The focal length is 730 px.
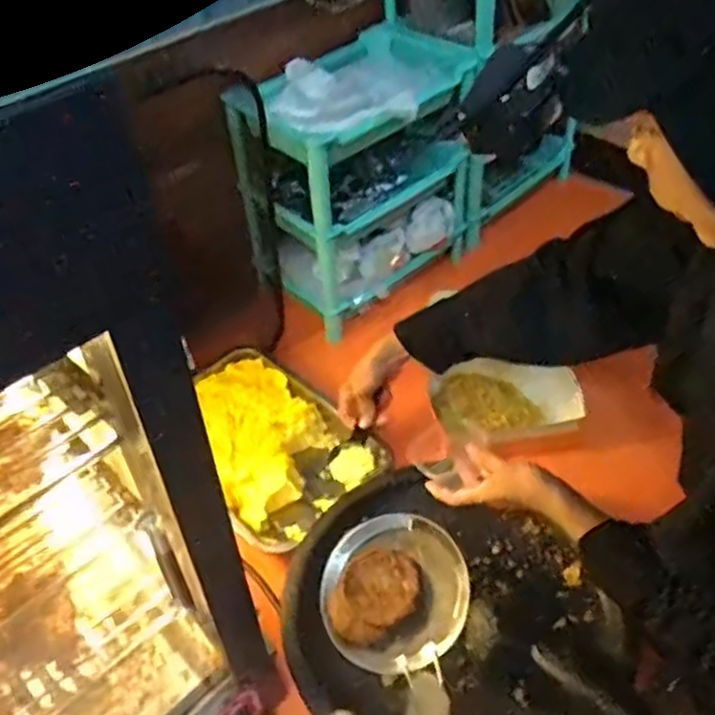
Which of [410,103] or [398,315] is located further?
[398,315]

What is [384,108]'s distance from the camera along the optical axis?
3.052 ft

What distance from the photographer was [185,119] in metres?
0.962

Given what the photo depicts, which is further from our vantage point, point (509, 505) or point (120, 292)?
point (120, 292)

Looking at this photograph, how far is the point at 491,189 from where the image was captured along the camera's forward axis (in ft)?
4.238

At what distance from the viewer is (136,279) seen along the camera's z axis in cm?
97.0

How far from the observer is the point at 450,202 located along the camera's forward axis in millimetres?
1188

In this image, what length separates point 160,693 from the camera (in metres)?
0.630

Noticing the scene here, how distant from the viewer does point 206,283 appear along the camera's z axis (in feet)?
3.362

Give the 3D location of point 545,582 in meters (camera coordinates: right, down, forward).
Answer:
(0.202, 0.242, 0.788)

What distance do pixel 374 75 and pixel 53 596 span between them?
0.803 m

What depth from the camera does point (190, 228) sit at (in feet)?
3.288

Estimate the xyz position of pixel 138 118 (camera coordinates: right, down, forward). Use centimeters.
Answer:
(-27.7, -30.2, 92.7)

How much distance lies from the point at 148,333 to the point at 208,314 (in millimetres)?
91

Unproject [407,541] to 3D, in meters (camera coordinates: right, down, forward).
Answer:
(0.053, 0.194, 0.773)

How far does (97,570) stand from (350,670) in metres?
0.264

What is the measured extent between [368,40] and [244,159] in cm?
27.0

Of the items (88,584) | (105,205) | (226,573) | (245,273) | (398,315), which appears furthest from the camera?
(398,315)

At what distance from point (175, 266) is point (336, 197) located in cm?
24.2

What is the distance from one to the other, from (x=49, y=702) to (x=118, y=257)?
21.13 inches

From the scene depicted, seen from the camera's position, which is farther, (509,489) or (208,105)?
(208,105)

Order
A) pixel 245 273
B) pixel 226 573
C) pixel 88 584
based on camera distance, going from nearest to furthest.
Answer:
pixel 88 584 < pixel 226 573 < pixel 245 273

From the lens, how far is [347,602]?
75.3 centimetres
